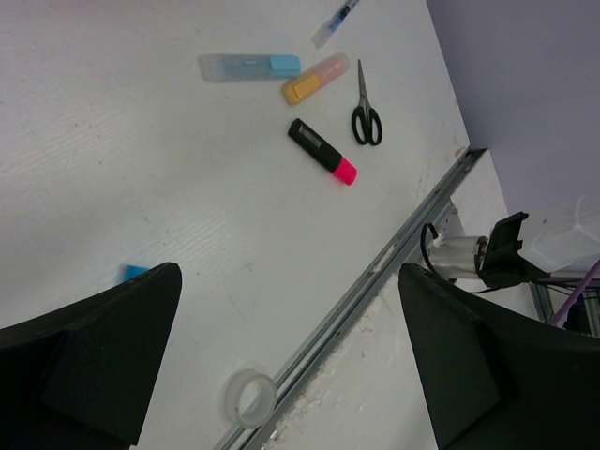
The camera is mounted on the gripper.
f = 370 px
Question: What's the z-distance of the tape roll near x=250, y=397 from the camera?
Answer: 361 mm

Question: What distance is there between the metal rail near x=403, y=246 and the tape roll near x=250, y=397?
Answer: 309 mm

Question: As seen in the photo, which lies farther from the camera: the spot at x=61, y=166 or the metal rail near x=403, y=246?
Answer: The metal rail near x=403, y=246

